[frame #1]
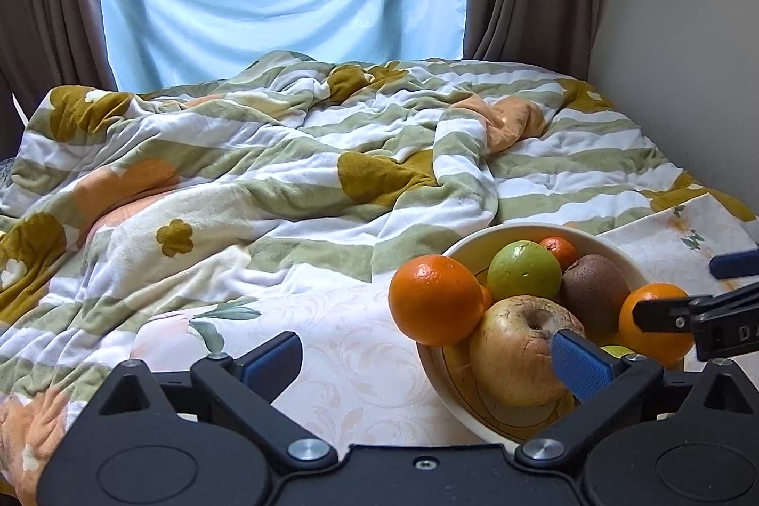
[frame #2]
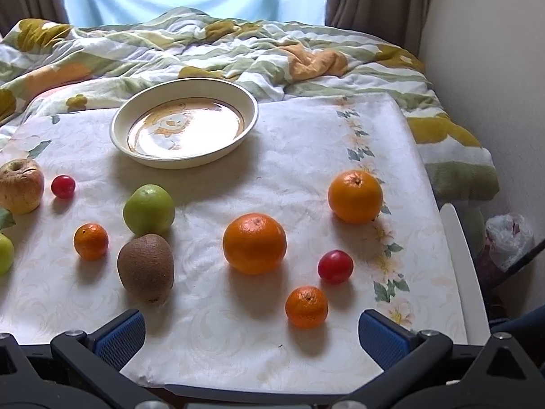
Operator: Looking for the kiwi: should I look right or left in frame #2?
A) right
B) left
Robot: B
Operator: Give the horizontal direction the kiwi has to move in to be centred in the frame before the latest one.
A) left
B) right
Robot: A
